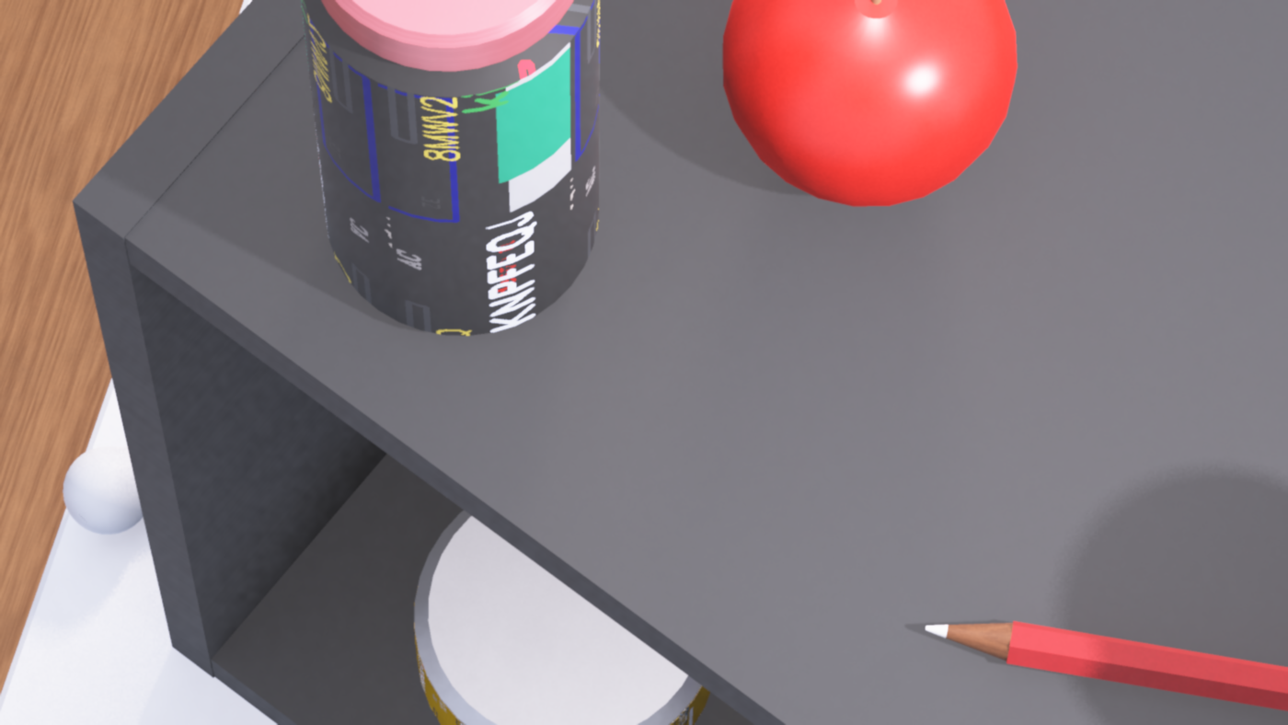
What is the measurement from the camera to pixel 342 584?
149.5cm

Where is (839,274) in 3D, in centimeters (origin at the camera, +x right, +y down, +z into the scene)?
(4.5, -2.0, 120.9)

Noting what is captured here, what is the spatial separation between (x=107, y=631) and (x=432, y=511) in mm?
99

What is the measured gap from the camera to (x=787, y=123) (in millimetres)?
1173

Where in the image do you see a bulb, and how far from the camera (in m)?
[103,491], 1.496 m

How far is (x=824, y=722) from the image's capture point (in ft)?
3.832

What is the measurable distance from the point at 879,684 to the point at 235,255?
0.179 metres

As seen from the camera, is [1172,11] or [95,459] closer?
[1172,11]

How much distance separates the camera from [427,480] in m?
1.203

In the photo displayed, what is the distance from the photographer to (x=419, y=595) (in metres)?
1.461

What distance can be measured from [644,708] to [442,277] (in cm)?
30.6

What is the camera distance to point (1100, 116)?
4.018ft

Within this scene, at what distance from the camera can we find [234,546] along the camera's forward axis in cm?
143.7

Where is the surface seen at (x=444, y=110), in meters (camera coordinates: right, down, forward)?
(-0.041, -0.052, 1.084)

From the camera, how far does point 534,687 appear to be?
4.749 ft

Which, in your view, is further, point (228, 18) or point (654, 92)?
point (228, 18)

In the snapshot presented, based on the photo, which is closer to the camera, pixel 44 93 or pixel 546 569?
pixel 546 569

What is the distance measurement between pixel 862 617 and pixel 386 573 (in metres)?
0.342
